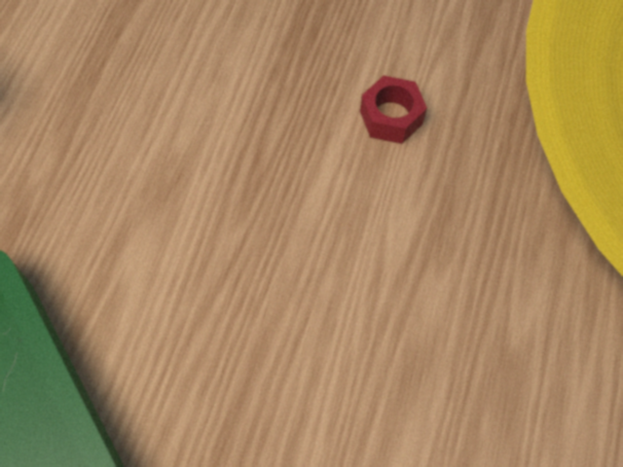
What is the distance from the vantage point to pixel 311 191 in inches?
10.04

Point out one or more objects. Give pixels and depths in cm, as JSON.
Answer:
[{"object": "nut", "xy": [398, 96], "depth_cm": 26.6}]

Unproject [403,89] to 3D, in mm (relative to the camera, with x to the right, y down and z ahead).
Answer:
(31, -48, 262)

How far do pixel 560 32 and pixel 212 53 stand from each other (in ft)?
0.395

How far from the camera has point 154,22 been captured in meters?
0.284

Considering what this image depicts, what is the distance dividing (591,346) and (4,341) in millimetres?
174

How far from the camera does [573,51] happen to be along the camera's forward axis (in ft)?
0.861

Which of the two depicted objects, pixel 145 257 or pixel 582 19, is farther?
pixel 582 19

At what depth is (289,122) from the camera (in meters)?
0.267

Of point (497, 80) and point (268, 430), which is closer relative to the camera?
point (268, 430)

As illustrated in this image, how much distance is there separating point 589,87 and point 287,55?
104 mm

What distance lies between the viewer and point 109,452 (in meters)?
0.201

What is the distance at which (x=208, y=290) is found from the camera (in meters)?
0.240

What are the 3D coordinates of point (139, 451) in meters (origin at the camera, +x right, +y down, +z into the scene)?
(-0.048, 0.061, 0.218)

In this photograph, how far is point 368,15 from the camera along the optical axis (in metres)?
0.287

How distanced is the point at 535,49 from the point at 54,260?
16.9cm

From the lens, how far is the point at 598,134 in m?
0.250

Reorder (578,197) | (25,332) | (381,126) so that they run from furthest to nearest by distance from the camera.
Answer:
1. (381,126)
2. (578,197)
3. (25,332)
